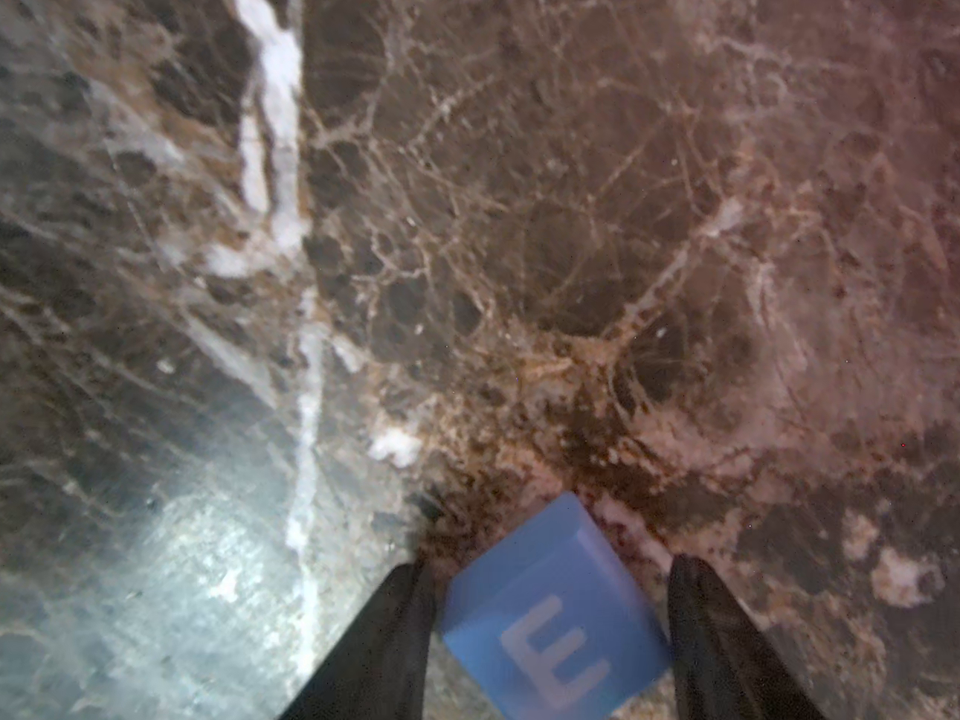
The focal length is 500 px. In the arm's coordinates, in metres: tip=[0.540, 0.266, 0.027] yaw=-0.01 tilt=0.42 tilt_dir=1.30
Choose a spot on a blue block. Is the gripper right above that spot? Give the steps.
Blue block: at (552, 631)
Where the gripper would land: (545, 589)
Offset right in the image ≈ 0.000 m
Offset up in the image ≈ 0.000 m
Image right, in the arm's axes = (cos(yaw), sin(yaw)) = (cos(-0.01), sin(-0.01)) = (1.000, -0.010)
Image up, in the arm's axes = (-sin(yaw), cos(yaw)) = (0.010, 1.000)
Move = offset right · image right + offset up · image up = 0.000 · (1.000, -0.010) + 0.000 · (0.010, 1.000) = (0.000, 0.000) m
New position = tip + move = (0.540, 0.266) + (0.000, 0.000) = (0.540, 0.266) m
Distance to move = √(0.000² + 0.000²) = 0.000 m
Lined up (within 0.02 m)? 0.000 < 0.02, so yes
